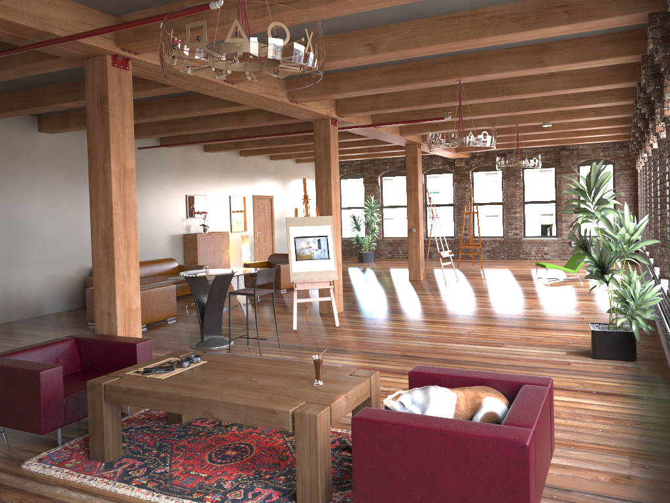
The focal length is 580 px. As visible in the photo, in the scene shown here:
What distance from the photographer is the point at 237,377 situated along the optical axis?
3.86 metres

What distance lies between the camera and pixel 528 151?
16.6 metres

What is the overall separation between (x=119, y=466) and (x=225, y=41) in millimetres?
2845

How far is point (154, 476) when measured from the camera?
361cm

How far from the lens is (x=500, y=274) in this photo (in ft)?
45.6

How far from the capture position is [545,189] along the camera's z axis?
1661cm

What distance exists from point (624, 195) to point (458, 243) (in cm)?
471

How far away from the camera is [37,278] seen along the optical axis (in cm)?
984

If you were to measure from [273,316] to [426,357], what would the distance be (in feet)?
11.1

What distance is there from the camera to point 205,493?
3374 mm

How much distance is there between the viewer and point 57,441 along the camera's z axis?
169 inches

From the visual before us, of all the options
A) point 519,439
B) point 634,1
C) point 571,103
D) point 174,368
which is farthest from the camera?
point 571,103

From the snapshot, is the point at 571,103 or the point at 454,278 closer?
the point at 571,103

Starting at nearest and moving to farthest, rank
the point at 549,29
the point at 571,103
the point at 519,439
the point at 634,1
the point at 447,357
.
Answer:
1. the point at 519,439
2. the point at 634,1
3. the point at 549,29
4. the point at 447,357
5. the point at 571,103

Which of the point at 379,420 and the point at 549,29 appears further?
the point at 549,29

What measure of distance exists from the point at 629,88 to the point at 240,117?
6.08m

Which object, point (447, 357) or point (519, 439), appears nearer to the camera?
point (519, 439)

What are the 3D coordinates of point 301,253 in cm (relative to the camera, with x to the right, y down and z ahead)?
(-47, 41, 832)

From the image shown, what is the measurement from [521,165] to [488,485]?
27.8 feet

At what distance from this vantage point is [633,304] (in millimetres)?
5927

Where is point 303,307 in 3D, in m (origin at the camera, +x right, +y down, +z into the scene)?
(-0.53, 1.42, 9.92)

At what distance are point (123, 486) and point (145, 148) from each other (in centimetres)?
929

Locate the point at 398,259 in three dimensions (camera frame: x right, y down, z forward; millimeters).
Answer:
(2007, 1111, 18420)
